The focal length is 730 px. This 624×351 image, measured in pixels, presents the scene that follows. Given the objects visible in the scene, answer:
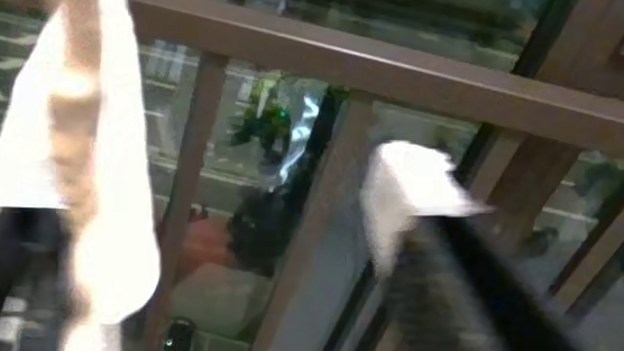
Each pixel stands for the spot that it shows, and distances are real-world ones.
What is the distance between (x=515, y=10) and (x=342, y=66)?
6.04 inches

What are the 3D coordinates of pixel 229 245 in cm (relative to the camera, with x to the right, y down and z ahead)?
(-9.4, 7.6, 79.8)

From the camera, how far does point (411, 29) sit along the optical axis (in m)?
0.648

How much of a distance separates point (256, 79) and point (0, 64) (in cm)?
25.1

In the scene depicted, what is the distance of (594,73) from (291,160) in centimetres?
26.6

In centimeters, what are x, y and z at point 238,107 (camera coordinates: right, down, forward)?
(-7.2, -6.4, 68.3)

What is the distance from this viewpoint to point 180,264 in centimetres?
82.0

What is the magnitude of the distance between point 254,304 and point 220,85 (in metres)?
0.303

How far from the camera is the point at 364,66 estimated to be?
0.594 meters

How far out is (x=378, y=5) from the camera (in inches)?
25.11

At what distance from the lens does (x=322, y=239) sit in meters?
0.777

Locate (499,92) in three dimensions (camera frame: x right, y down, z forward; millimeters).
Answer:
(139, -64, 597)

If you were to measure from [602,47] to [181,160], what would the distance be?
14.84 inches

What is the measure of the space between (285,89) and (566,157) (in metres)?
0.251

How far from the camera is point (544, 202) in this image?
720 mm

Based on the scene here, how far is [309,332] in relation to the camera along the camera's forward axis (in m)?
0.883

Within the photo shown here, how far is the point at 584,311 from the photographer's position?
800 millimetres

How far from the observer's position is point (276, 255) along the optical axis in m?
0.800
